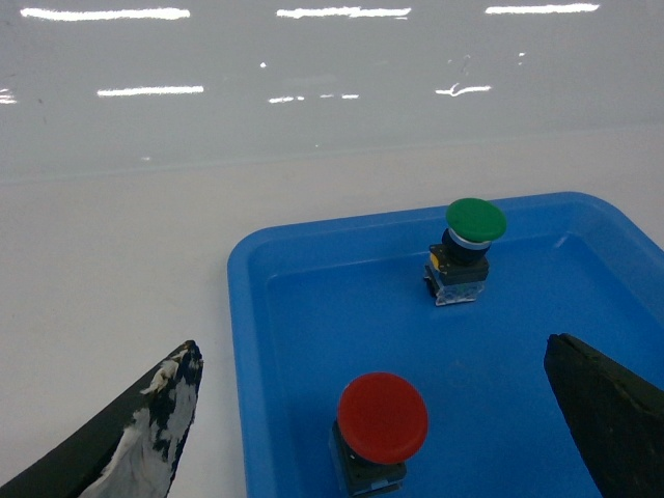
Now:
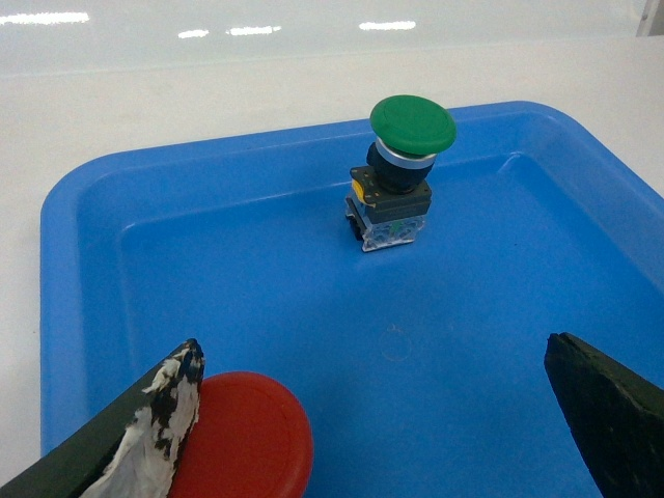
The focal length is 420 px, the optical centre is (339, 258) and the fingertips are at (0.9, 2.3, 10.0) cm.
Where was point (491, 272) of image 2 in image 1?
[538, 327]
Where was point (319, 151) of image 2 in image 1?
[405, 230]
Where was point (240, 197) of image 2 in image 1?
[347, 260]
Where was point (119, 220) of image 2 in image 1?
[266, 271]
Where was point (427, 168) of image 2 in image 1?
[485, 249]
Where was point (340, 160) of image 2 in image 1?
[421, 236]
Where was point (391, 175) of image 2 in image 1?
[459, 252]
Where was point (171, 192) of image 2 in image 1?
[301, 254]
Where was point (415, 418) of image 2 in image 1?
[470, 429]
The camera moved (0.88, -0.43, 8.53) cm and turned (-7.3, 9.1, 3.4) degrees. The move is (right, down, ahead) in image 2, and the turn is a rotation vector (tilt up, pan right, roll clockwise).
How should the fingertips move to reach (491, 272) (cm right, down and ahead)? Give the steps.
In image 1: (538, 327)
Lens distortion: small
With the camera's turn undone = (538, 327) rotated by (7.3, -9.1, -3.4) degrees = (462, 261)
Shift in x = 462 - 491 = -29 px
Pixels from centre = 462 - 339 = 123 px
Depth = (focal length * move right - pixels from centre * move ahead) / shift = (420 * 0.88 - 123 * 8.53) / (-29) = (369.6 - 1049.19) / (-29) = -679.59 / (-29) = 23.4 cm
Right of the camera = (x - centre x) * depth / focal length = (491 - 339) * 23.4 / 420 = 8.5 cm
Down from the camera = (y - centre y) * depth / focal length = (272 - 258) * 23.4 / 420 = 0.8 cm
From the fingertips = (right, down, depth) - fingertips = (8.5, 0.8, 23.4) - (0.9, 2.3, 10.0) = (7.6, -1.5, 13.4) cm
Between the fingers? no
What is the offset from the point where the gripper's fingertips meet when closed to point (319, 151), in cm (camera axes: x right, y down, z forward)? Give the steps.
In image 1: (405, 230)
Lens distortion: small
With the camera's turn undone = (405, 230) rotated by (7.3, -9.1, -3.4) degrees = (335, 174)
Shift in y = 174 - 151 = 23 px
Pixels from centre = 174 - 258 = -84 px
Depth = (focal length * move down - pixels from centre * move ahead) / shift = (420 * (-0.43) - (-84) * 8.53) / 23 = (-180.6 - (-716.52)) / 23 = 535.92 / 23 = 23.3 cm
Right of the camera = (x - centre x) * depth / focal length = (319 - 339) * 23.3 / 420 = -1.1 cm
Down from the camera = (y - centre y) * depth / focal length = (151 - 258) * 23.3 / 420 = -5.9 cm
From the fingertips = (right, down, depth) - fingertips = (-1.1, -5.9, 23.3) - (0.9, 2.3, 10.0) = (-2.0, -8.2, 13.3) cm
Between the fingers? no
